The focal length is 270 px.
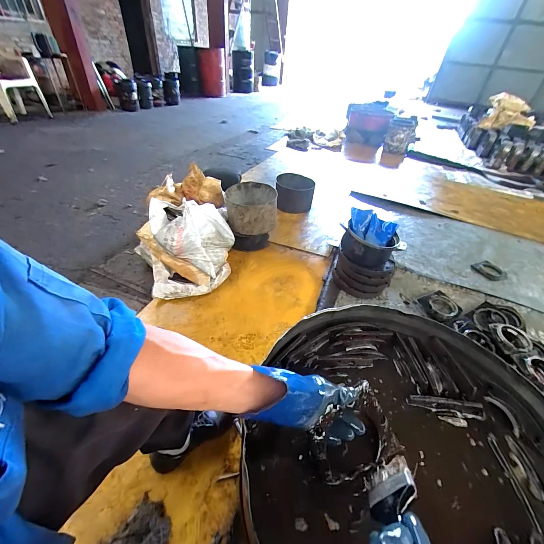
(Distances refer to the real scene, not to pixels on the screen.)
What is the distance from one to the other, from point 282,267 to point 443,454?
1067 mm

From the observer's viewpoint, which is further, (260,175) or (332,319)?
(260,175)

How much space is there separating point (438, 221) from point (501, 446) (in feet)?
5.600

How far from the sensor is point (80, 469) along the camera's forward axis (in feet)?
1.202

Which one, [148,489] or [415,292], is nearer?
[148,489]

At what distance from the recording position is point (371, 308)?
67.9cm

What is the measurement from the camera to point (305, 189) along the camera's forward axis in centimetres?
174.7

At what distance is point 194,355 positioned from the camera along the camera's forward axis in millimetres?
377

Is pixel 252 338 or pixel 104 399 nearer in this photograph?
pixel 104 399

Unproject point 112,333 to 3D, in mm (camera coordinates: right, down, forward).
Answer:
(-181, 70, 303)

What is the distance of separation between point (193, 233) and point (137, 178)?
110.8 centimetres

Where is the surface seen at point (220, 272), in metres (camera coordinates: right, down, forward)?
(-0.249, 0.001, 1.300)

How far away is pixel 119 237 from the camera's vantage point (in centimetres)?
146.4

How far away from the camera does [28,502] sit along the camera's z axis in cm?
32.3

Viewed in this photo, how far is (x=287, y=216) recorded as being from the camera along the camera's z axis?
1.819m

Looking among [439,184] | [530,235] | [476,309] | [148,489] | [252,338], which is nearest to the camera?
[148,489]

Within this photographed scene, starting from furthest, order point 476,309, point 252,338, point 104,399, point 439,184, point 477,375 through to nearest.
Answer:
point 439,184 → point 476,309 → point 252,338 → point 477,375 → point 104,399

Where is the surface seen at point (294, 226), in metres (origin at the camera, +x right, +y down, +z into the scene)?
(0.146, -0.290, 1.708)

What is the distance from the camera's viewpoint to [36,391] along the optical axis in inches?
10.55

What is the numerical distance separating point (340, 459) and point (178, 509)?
0.483 meters

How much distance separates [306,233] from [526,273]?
123.4 centimetres

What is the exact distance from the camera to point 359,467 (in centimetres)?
46.2

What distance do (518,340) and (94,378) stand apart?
135.4 cm
